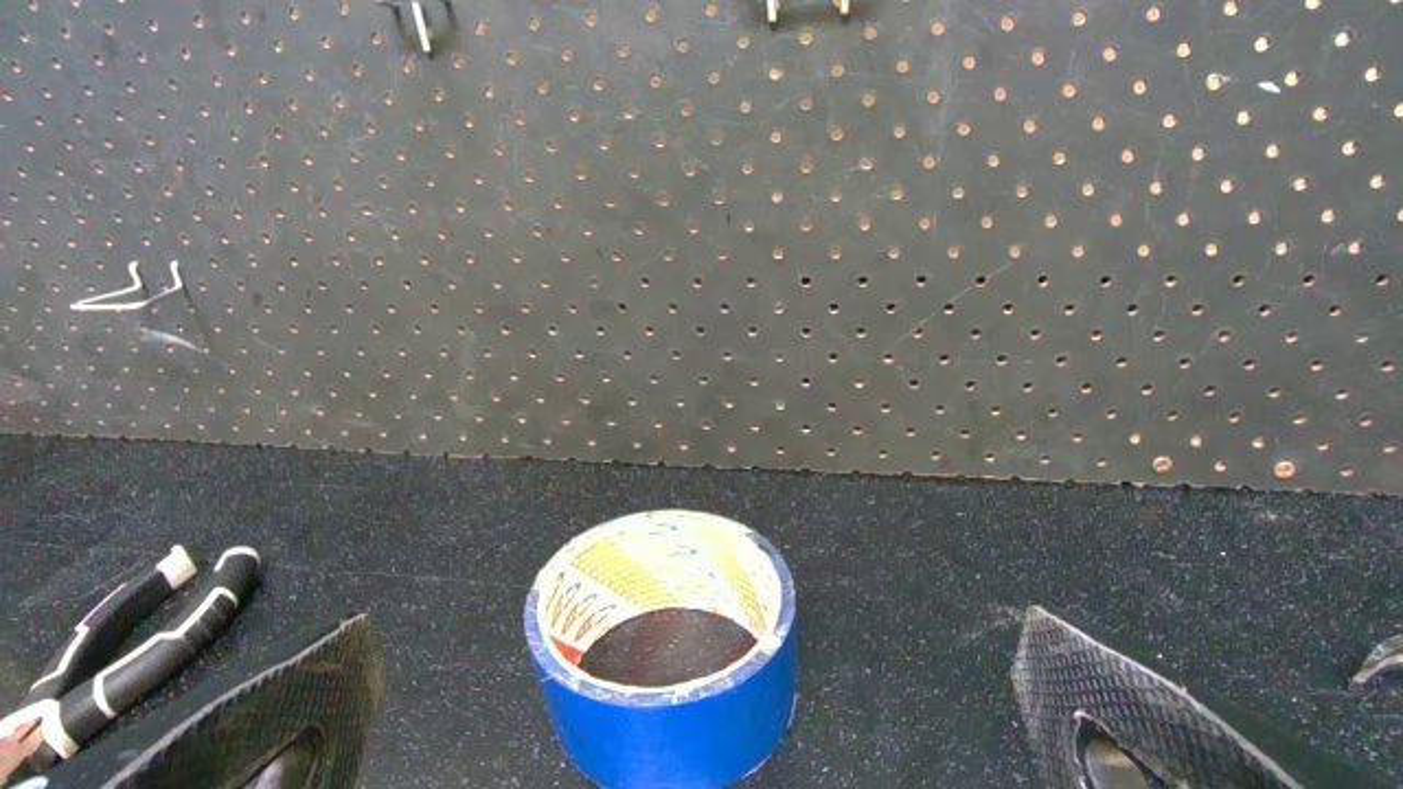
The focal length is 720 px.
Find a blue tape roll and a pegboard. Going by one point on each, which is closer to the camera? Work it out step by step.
Blue tape roll: at (685, 735), depth ≈ 21.2 cm
Pegboard: at (976, 239), depth ≈ 30.9 cm
Comparison: 21.2 < 30.9
Answer: blue tape roll
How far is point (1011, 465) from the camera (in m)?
0.352
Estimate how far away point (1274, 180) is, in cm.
27.8
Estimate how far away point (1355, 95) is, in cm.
26.2
